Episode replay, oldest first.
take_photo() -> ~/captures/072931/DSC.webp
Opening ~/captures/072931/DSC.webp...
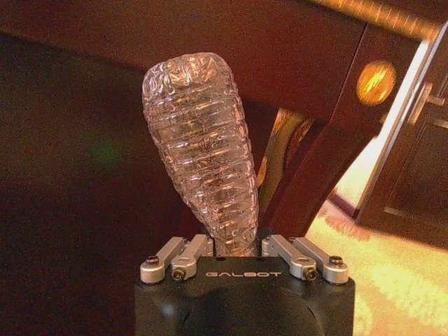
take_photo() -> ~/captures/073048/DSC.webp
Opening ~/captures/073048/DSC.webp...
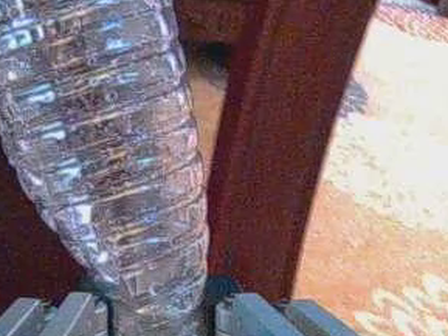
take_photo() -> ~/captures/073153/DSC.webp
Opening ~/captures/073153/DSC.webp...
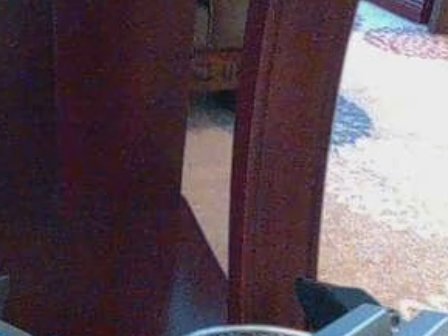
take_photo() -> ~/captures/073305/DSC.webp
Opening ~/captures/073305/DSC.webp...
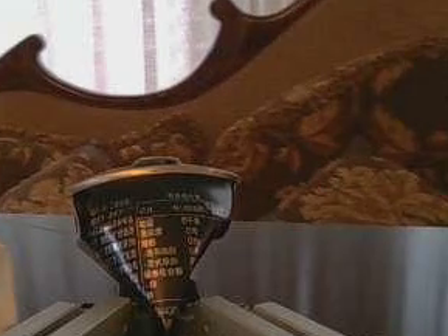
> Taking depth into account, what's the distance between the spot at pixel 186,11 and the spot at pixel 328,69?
approximately 85 cm
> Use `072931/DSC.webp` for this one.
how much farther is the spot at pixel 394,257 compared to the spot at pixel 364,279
approximately 31 cm
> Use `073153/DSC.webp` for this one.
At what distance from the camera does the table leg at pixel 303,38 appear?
approximately 43 cm
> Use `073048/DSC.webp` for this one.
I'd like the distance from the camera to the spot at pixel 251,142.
approximately 39 cm
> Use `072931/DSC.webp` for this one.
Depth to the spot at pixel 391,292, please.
approximately 121 cm
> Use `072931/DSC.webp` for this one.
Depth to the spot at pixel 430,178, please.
approximately 179 cm
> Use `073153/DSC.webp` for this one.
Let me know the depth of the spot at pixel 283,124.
approximately 46 cm
